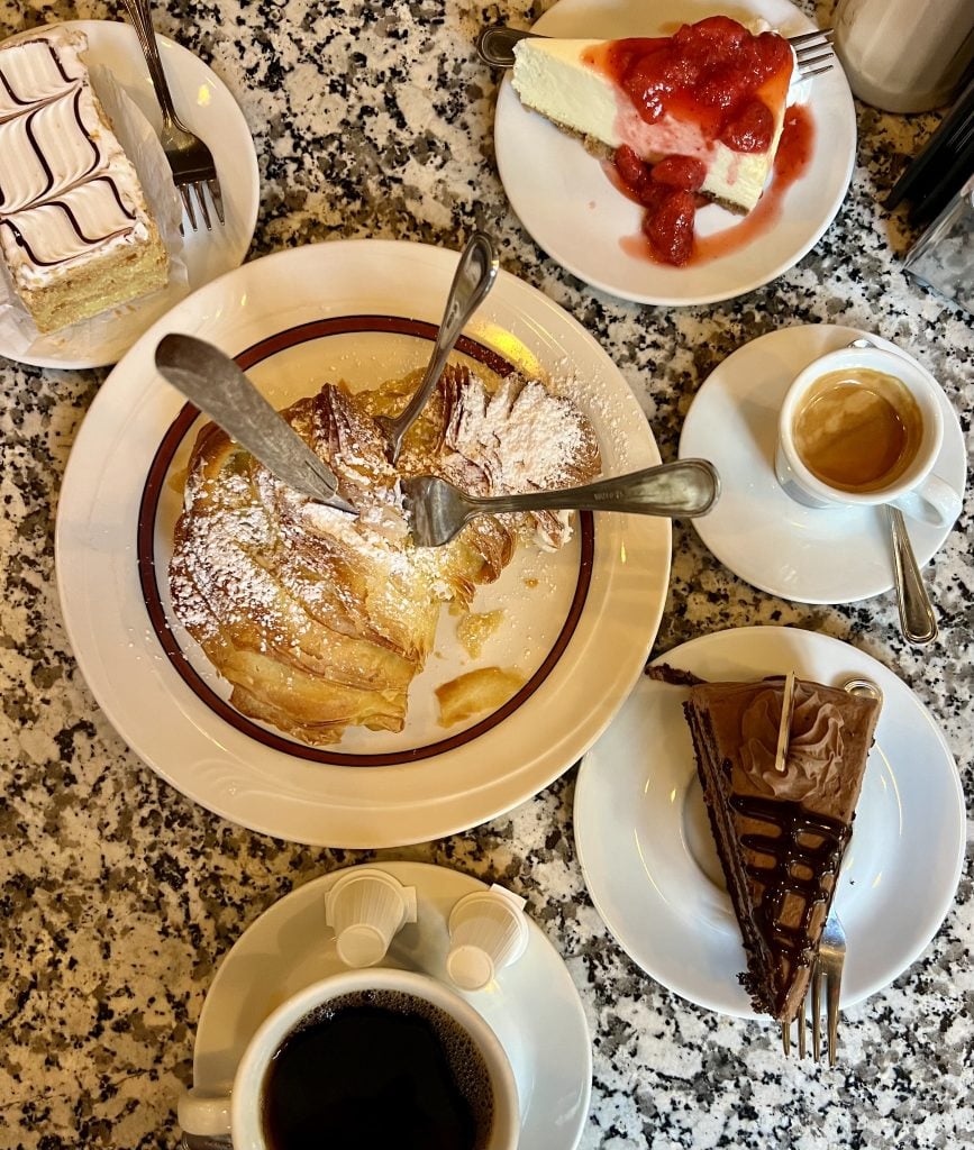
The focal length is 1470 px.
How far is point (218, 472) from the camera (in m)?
0.585
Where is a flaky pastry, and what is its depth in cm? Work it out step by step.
Location: (366, 571)
Edge pixels: (207, 657), (563, 398)
Size in the image = √((563 - 207)² + (657 - 398)²) = 440 px
Actual size ≈ 17.5 cm
Depth = focal length × actual size / size in the image = 1470 × 17.5 / 440 = 58.5 cm
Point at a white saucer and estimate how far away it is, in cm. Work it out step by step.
Location: (679, 848)
Edge pixels: (575, 830), (965, 820)
Size in the image = √((965 - 575)² + (830 - 820)²) = 390 px
Actual size ≈ 16.6 cm
Depth = focal length × actual size / size in the image = 1470 × 16.6 / 390 = 62.6 cm
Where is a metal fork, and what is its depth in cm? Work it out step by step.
Location: (804, 48)
Edge pixels: (476, 45), (831, 52)
Size in the image = √((831 - 476)² + (52 - 45)²) = 355 px
Actual size ≈ 15.1 cm
Depth = focal length × actual size / size in the image = 1470 × 15.1 / 355 = 62.5 cm
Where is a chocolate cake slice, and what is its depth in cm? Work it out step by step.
Location: (780, 815)
Edge pixels: (780, 680), (782, 1020)
Size in the image = √((782 - 780)² + (1020 - 680)²) = 340 px
Actual size ≈ 13.7 cm
Depth = focal length × actual size / size in the image = 1470 × 13.7 / 340 = 59.2 cm
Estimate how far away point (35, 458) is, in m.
0.639
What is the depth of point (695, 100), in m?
0.615
